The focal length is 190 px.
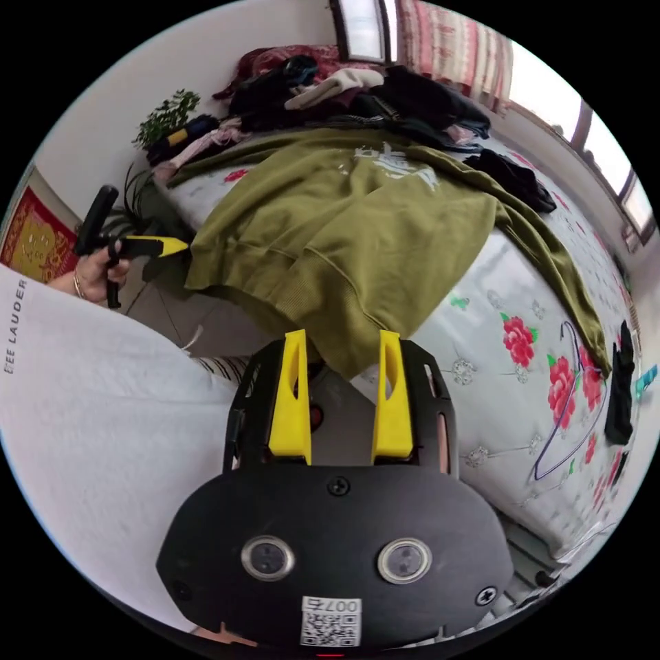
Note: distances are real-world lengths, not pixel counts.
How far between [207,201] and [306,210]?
0.983 ft

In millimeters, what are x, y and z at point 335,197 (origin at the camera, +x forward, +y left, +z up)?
(281, -5, 239)

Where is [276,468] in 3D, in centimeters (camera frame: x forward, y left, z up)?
(4.8, 1.6, -3.9)

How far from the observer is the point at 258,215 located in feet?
0.92

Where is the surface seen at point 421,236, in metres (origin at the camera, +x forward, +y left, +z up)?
(0.225, -0.121, 0.137)

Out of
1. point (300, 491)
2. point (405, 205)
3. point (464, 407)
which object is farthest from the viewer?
point (405, 205)

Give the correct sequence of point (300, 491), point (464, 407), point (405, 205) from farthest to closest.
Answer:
point (405, 205) > point (464, 407) > point (300, 491)

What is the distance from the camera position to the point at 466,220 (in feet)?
0.79

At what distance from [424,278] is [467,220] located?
17.2cm

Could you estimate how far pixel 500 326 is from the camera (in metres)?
0.21

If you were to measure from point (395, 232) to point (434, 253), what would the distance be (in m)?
0.06

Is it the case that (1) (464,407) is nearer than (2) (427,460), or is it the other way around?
(2) (427,460)

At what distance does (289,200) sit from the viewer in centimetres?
28.5

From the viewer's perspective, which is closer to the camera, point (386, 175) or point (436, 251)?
point (436, 251)

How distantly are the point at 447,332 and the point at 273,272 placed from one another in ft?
0.76

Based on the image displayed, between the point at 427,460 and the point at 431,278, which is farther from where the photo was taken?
the point at 431,278

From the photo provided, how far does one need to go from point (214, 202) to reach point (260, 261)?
285mm

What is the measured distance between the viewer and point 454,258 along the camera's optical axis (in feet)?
0.71

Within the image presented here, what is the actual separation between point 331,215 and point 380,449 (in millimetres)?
296

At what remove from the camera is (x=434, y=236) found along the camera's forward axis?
0.23 metres

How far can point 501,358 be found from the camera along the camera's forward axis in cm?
19.4

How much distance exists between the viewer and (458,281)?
0.754 feet

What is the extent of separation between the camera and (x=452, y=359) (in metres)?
0.20
